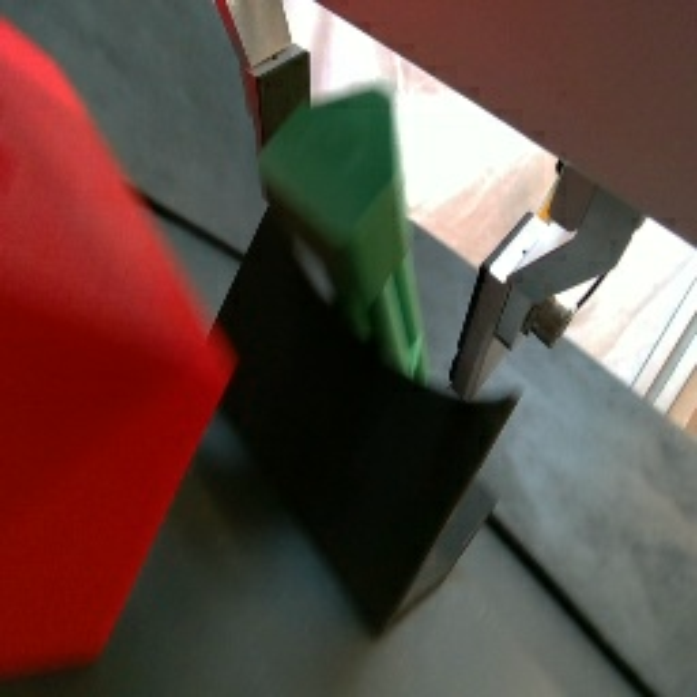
Checking: how far is point x=554, y=496 from my camera right now? I need it in meters.
0.346
How far away from the viewer does point x=191, y=447 sit? I need it in meters.
0.072
When you look at this photo, can you tell me which of the two, point x=58, y=505 or point x=505, y=159, is positioned farther away from the camera that took it?
point x=505, y=159
Who's farther from the camera here, point x=349, y=434 or point x=181, y=586?
point x=349, y=434
From the camera, how far is point x=371, y=303? I need it in meters.
0.143
